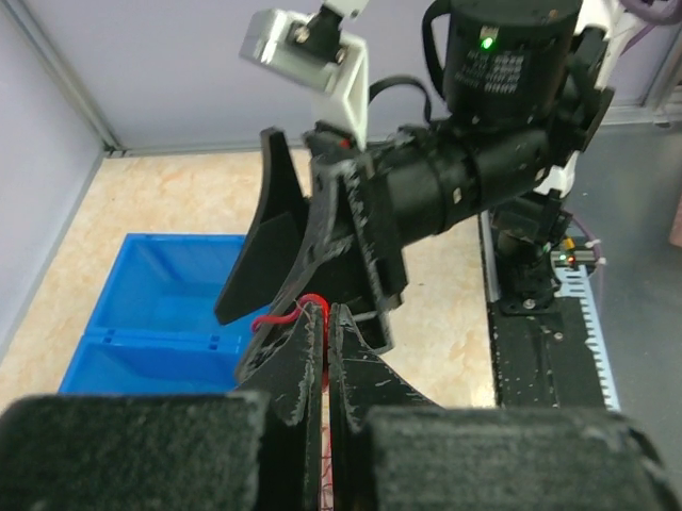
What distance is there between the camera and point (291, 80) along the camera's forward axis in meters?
0.205

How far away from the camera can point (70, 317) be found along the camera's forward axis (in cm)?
69.9

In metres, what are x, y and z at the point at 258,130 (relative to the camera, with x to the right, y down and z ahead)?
(-0.163, -0.246, 0.901)

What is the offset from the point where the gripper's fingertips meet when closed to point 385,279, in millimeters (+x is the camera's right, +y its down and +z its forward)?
(27, -7, 86)

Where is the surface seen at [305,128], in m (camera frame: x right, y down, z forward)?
(-0.070, -0.247, 0.892)

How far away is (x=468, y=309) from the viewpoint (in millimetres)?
624

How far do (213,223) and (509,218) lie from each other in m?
0.468

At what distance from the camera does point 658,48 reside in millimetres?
710

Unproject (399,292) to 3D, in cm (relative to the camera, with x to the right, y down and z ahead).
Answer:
(3.0, 1.9, 24.2)

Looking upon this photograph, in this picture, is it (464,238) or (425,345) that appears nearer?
(425,345)

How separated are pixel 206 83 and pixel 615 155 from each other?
697 mm

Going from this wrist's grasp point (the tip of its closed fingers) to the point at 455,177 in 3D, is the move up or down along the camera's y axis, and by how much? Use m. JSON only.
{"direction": "up", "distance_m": 0.060}

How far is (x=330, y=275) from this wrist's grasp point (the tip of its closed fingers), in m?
0.063

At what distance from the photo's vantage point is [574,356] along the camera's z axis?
565mm

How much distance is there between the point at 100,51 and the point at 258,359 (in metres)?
0.783

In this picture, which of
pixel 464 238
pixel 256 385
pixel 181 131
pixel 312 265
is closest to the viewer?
pixel 256 385

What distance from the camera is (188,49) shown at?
2.504 feet

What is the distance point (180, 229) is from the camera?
77.0 centimetres

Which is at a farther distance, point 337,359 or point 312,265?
point 312,265

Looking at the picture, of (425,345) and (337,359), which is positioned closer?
(337,359)

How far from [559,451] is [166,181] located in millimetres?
889

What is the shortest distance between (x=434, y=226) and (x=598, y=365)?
424 millimetres

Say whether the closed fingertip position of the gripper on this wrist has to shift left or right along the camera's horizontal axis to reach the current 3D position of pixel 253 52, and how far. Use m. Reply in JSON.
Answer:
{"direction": "left", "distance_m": 0.034}

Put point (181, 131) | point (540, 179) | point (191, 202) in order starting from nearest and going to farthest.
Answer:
point (540, 179) → point (191, 202) → point (181, 131)

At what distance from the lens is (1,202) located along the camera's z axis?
705mm

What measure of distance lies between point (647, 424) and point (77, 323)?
769mm

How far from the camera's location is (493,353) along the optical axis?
0.587 meters
